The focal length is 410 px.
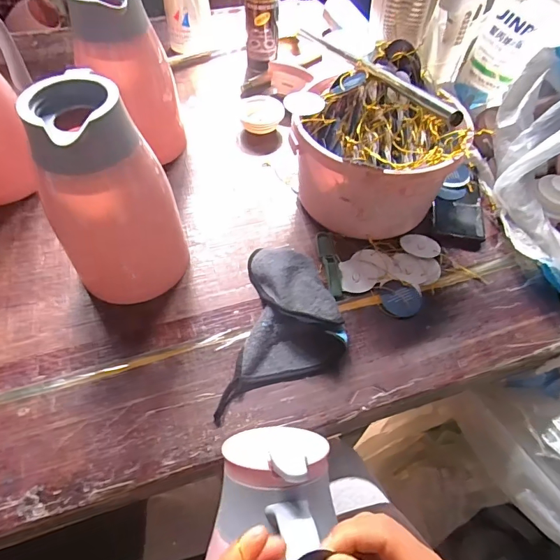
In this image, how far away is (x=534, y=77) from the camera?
1.875 feet

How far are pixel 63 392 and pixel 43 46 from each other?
2.694 feet

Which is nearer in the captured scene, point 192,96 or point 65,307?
point 65,307

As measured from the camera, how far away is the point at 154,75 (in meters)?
0.588

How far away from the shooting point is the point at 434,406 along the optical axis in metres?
0.596

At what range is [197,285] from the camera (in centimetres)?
51.7

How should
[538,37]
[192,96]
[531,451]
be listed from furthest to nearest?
[538,37] > [192,96] > [531,451]

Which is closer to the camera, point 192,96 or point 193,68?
point 192,96

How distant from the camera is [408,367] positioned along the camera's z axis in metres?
0.459

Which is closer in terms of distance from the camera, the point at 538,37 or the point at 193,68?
the point at 193,68

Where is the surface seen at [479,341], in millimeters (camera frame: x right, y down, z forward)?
(236, 72, 486)

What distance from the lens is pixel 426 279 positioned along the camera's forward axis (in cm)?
52.6

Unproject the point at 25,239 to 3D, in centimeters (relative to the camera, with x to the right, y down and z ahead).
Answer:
(-34.7, -5.5, 55.9)

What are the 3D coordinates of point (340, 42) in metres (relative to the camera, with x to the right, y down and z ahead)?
(0.119, -0.469, 0.808)

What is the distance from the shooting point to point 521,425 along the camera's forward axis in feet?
1.600

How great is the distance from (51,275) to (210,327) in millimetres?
221

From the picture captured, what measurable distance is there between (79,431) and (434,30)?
2.947ft

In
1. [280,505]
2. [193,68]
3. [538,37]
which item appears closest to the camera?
[280,505]

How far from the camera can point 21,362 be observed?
45.4 cm

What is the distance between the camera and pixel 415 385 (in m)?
0.453

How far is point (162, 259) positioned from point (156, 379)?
13.9 centimetres

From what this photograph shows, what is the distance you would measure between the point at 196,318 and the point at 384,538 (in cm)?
32.1

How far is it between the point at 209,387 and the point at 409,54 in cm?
47.6
